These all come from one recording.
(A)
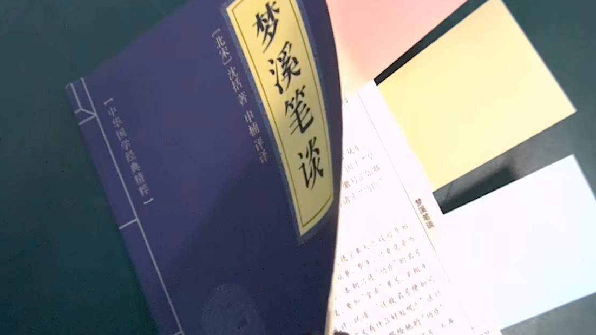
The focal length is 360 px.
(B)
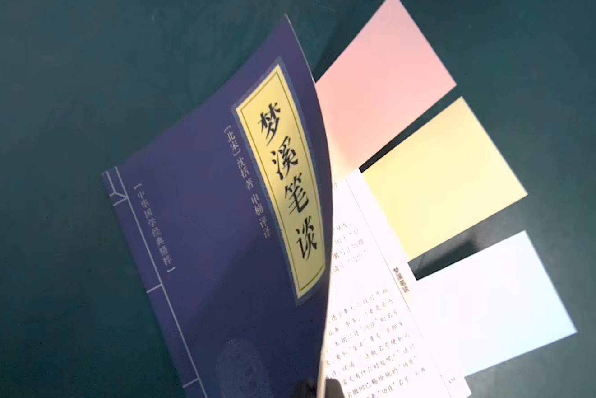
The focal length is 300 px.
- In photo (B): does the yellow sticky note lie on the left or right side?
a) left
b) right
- b
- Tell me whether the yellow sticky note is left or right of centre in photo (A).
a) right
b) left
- a
